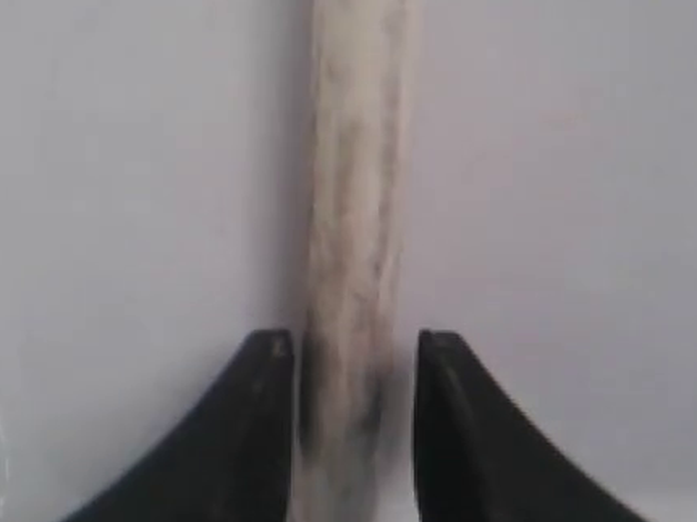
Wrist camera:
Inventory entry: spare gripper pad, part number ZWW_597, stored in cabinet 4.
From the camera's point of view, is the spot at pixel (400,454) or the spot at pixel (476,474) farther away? the spot at pixel (400,454)
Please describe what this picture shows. The picture shows a blurry close view of a long, pale, mottled strip-like object against a plain greyish surface, with two dark gripper fingers reaching in from the bottom.
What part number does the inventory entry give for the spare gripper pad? The part number given is ZWW_597.
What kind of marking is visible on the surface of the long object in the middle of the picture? It has irregular darker blotches scattered over its surface.
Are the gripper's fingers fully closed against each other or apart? Apart
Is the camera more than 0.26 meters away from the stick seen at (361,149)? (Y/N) N
